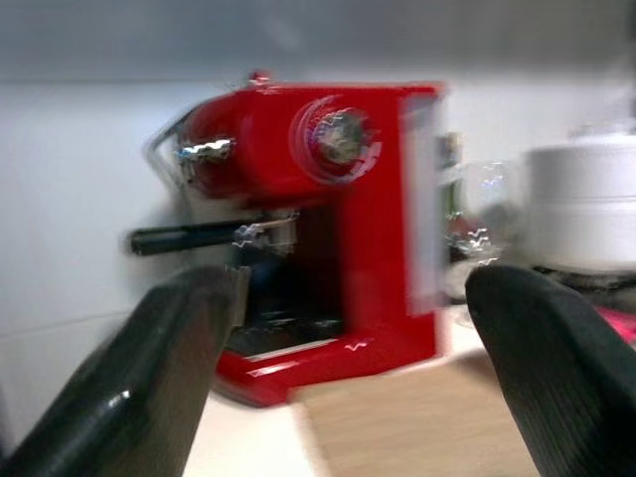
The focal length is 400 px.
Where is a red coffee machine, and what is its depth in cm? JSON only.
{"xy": [330, 164], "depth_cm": 33.9}
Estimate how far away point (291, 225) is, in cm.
41.7
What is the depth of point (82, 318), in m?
0.510
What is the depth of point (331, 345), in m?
0.379
